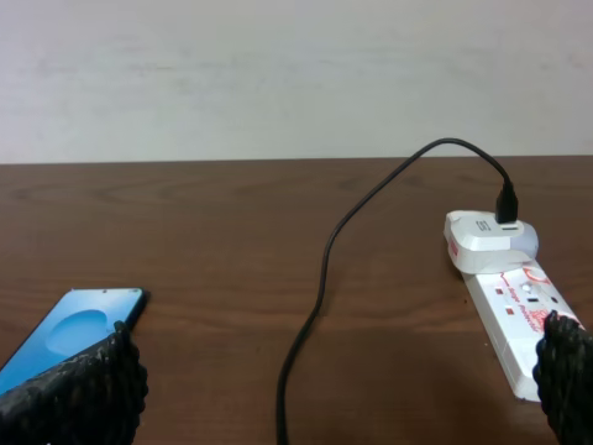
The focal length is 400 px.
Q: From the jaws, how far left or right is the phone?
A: 208 millimetres to the left
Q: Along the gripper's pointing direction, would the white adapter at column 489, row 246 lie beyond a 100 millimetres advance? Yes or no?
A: Yes
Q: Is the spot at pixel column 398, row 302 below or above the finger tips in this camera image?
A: Above
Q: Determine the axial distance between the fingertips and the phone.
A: 184 millimetres
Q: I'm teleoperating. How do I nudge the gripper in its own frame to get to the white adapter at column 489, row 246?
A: 128 millimetres to the right / 83 millimetres down / 217 millimetres forward
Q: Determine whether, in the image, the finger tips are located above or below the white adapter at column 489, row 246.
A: Below
